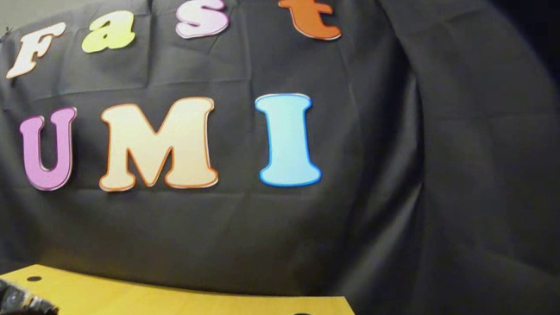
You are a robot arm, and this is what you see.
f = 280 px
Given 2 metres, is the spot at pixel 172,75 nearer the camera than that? yes
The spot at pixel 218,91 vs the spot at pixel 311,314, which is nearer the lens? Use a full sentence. The spot at pixel 218,91 and the spot at pixel 311,314 differ in depth, and the closer of them is the spot at pixel 311,314.
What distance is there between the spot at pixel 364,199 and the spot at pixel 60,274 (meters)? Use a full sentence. The straight-line distance between the spot at pixel 364,199 and the spot at pixel 60,274 is 0.98 metres.
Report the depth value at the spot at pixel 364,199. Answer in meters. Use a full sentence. The distance between the camera and the spot at pixel 364,199 comes out to 0.79 metres.
